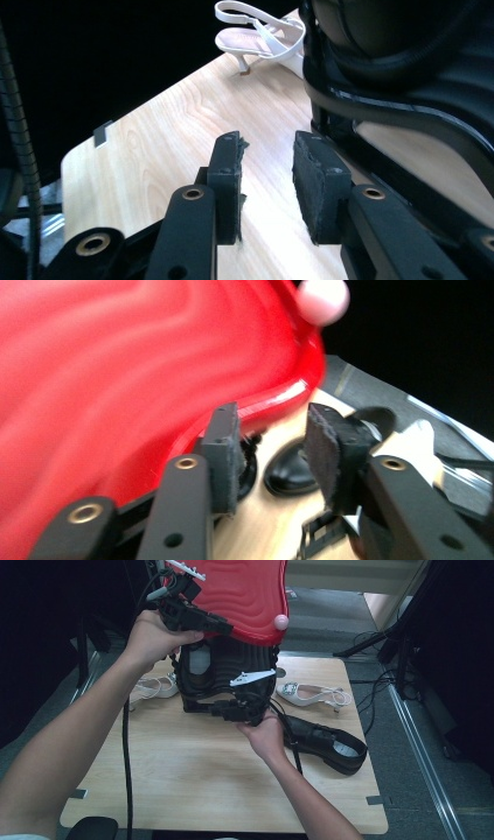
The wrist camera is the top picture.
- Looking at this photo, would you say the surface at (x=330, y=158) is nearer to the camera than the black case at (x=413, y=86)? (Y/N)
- Y
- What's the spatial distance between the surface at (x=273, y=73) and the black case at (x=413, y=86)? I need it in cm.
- 25.0 cm
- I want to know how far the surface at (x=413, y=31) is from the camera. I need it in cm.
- 14.3 cm
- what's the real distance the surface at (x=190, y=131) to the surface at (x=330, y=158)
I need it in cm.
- 31.1 cm
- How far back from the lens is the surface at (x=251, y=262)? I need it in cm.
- 24.2 cm
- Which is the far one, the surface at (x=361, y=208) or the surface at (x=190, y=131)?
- The surface at (x=190, y=131)
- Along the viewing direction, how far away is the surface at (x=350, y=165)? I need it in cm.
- 26.8 cm
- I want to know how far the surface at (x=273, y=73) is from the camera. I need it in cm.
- 39.6 cm
